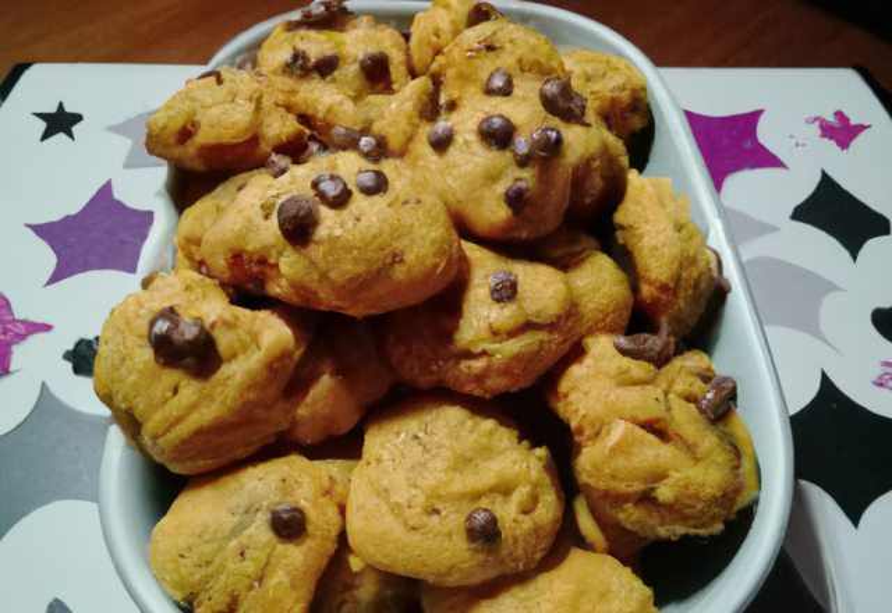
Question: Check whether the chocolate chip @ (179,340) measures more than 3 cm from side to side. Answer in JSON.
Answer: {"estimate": false}

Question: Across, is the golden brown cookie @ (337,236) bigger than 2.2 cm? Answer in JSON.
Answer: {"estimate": true}

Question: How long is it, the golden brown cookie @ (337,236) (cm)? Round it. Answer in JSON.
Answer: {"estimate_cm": 6}

